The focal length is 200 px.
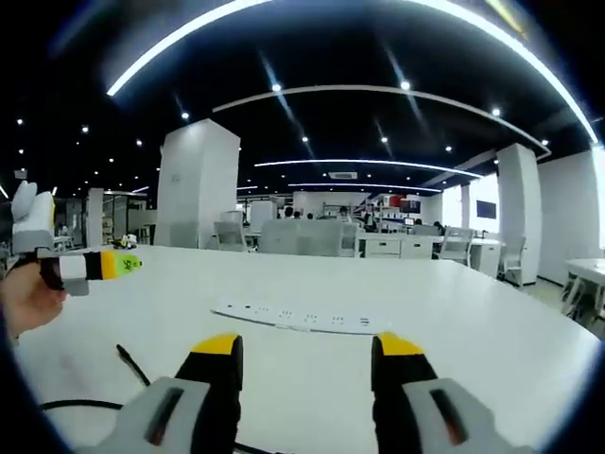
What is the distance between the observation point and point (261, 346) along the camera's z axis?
0.23 metres

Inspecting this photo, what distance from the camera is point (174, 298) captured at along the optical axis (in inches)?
13.71

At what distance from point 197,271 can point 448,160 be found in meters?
5.94

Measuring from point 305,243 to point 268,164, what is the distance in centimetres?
465.9

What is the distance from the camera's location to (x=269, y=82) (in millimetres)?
2209

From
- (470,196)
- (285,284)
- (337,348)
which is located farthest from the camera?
(470,196)

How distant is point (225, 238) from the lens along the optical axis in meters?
2.46

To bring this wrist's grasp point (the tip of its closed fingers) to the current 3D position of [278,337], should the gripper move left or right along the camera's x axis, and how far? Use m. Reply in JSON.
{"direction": "left", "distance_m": 0.049}

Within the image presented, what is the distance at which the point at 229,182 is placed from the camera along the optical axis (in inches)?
125.82

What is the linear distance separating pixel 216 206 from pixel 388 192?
13.720 feet

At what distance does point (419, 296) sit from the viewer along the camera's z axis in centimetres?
38.6

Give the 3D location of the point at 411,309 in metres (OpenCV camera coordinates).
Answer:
(0.203, 0.131, 0.325)

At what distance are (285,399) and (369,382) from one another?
86 mm

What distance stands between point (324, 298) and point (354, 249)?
69.94 inches

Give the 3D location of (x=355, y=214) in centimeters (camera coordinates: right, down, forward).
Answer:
(132.9, -70.6, 507.0)

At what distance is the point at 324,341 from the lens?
0.25m

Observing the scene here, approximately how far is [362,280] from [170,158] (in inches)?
135.38

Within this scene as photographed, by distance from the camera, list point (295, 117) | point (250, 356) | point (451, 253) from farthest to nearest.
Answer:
point (295, 117), point (451, 253), point (250, 356)

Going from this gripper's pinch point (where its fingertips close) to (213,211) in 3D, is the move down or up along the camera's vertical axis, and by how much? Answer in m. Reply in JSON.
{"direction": "up", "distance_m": 0.516}

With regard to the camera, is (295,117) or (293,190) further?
(293,190)

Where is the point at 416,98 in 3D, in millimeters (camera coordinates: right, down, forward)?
(1811, -2319, 2238)

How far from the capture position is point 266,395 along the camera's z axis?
5.66 inches

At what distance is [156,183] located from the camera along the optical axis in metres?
2.87

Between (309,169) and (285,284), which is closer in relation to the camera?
(285,284)

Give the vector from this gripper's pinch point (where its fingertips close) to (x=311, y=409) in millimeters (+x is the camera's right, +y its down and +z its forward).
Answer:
(-6, 93, 2)

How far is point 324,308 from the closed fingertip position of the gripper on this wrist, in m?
0.24

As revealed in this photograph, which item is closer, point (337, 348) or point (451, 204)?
point (337, 348)
